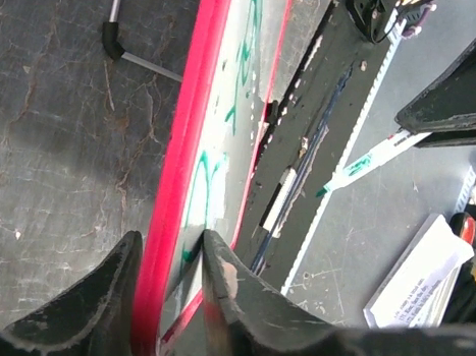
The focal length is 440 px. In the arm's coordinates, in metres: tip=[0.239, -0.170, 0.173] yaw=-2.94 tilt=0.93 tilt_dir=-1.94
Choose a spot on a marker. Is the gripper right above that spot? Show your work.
Marker: at (402, 140)
Where the gripper would land: (20, 185)
Gap right in the picture ≈ 0.138 m
Gap up in the picture ≈ 0.030 m
Picture right, in the arm's axes = (cos(yaw), sin(yaw)) = (cos(-2.94), sin(-2.94)) = (-0.980, -0.200)
Picture up, in the arm's axes = (-sin(yaw), cos(yaw)) = (0.200, -0.980)
Move = gap right × picture right + gap up × picture up = 0.138 × (-0.980, -0.200) + 0.030 × (0.200, -0.980) = (-0.129, -0.057) m
Target = tip + move = (0.239, -0.170) + (-0.129, -0.057) = (0.110, -0.227) m
Distance to move = √((-0.129)² + (-0.057)²) = 0.141 m
Lined up (within 0.02 m)? 0.141 ≥ 0.02, so no
